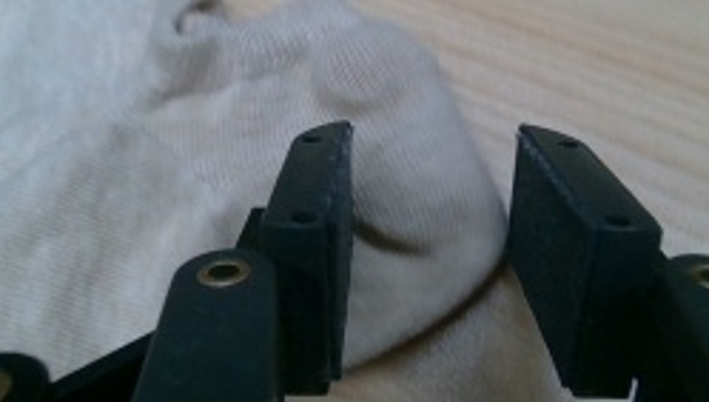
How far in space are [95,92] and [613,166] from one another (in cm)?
9.6

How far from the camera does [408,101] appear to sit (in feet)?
0.332

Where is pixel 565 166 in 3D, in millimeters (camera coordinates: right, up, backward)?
(28, 5, -82)

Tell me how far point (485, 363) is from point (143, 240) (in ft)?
0.188

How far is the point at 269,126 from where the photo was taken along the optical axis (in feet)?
0.341

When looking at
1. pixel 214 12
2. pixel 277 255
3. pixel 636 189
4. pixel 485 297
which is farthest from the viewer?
pixel 214 12

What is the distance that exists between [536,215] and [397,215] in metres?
0.020

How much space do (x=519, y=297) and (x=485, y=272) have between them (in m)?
0.010

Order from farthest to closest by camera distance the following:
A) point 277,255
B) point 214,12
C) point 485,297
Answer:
point 214,12, point 485,297, point 277,255

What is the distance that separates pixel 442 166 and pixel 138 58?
6.0 centimetres

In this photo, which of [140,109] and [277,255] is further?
[140,109]

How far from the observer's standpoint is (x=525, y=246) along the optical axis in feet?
0.289

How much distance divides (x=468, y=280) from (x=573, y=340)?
0.77 inches

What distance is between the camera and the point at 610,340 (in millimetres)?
73

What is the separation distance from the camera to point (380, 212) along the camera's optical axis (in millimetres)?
93

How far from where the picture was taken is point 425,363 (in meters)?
0.102

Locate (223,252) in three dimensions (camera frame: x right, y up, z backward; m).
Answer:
(-0.015, -0.006, -0.071)

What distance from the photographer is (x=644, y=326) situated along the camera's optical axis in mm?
70

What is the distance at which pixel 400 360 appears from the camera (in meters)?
0.100

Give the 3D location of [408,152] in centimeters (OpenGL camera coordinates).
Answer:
(0.9, 0.8, -9.6)

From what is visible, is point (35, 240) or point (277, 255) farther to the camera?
point (35, 240)

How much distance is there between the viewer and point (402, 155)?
0.096m
